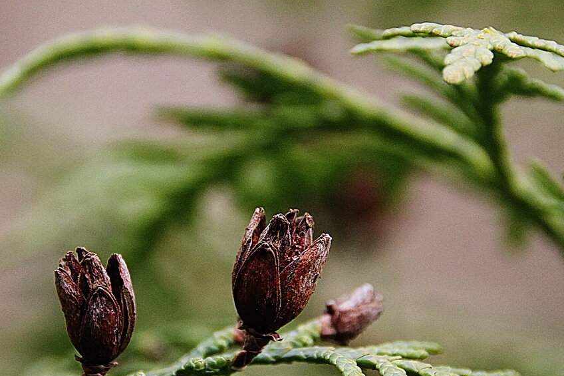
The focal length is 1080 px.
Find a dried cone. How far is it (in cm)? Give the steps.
Location: (275, 276)
Edge pixels: (241, 367), (297, 211)
Span in pixels = √((297 - 241)² + (367 - 211)²) = 166 px
Physical span ≈ 1.4 cm
Depth = focal length · physical span / span in pixels = 1080 · 1.4 / 166 = 9.1 cm
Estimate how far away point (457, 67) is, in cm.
8.8
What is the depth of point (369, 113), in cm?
13.2
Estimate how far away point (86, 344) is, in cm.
9.0
